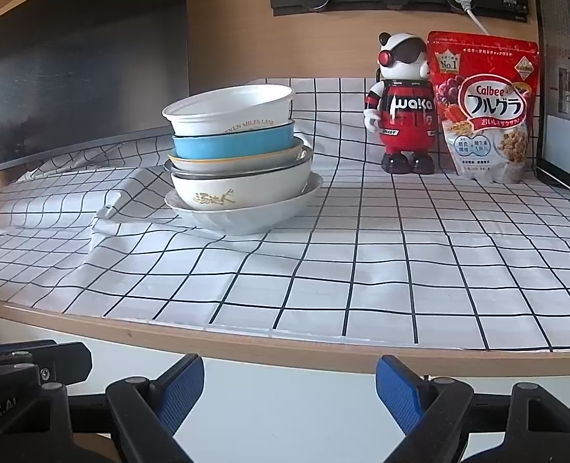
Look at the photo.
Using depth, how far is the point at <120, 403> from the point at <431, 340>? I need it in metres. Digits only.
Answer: 0.209
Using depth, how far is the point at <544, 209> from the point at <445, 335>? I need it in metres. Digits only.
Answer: 0.345
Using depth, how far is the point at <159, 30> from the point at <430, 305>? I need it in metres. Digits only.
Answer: 0.664
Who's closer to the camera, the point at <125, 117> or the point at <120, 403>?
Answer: point at <120, 403>
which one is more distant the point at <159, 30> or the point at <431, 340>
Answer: point at <159, 30>
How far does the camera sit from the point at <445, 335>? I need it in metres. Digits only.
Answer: 0.232
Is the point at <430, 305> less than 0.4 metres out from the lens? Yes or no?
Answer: Yes.
